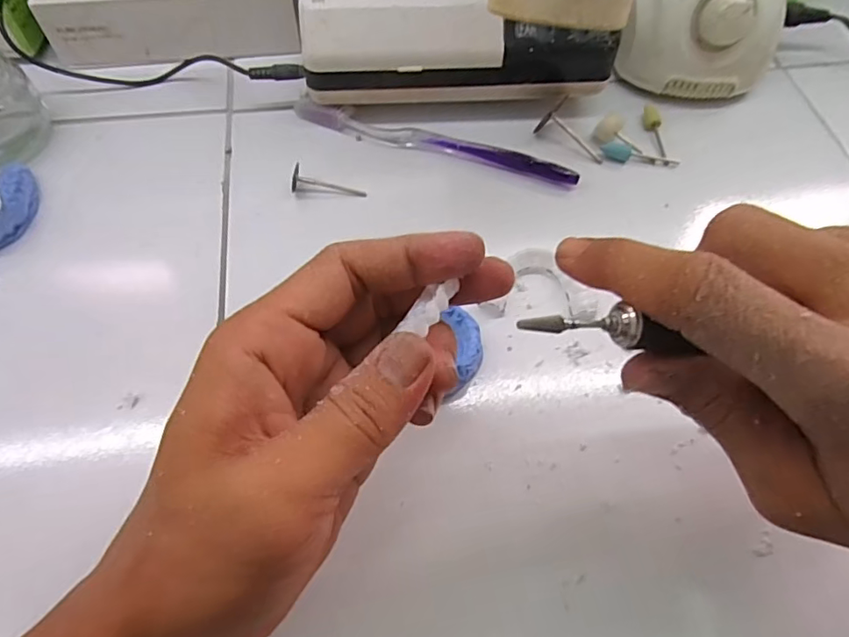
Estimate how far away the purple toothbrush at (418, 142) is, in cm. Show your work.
Edge pixels: (293, 108), (578, 180)
Real span parallel to the image plane ~ 18.8 cm
Span in pixels = sqrt((578 - 293)**2 + (180 - 108)**2) = 294 px
Focal length ~ 530 px
Depth = focal length * real span / span in pixels = 530 * 18.8 / 294 = 33.9 cm
